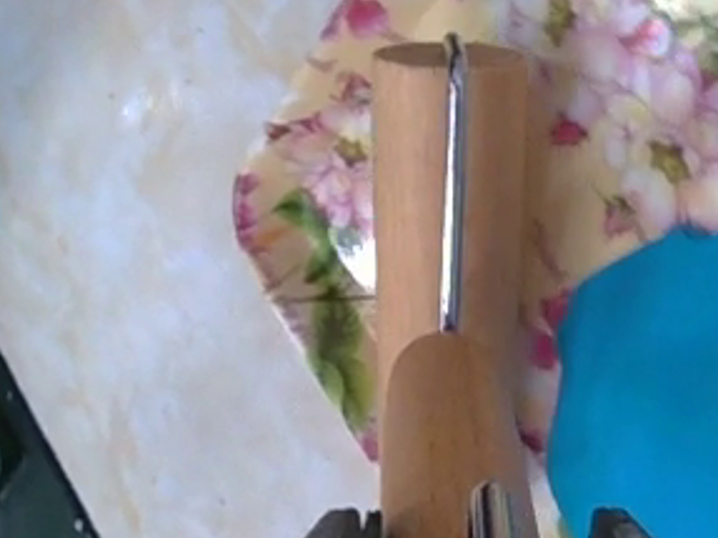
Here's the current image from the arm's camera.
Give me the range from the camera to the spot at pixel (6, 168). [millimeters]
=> It's roughly 402 millimeters from the lens.
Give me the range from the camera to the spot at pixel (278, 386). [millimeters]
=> It's roughly 318 millimeters from the lens.
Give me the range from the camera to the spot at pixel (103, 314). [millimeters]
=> It's roughly 377 millimeters from the lens.
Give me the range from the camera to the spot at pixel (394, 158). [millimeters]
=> It's roughly 211 millimeters from the lens.
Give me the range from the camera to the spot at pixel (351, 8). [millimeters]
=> It's roughly 252 millimeters from the lens.
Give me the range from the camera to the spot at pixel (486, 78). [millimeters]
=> It's roughly 207 millimeters from the lens.
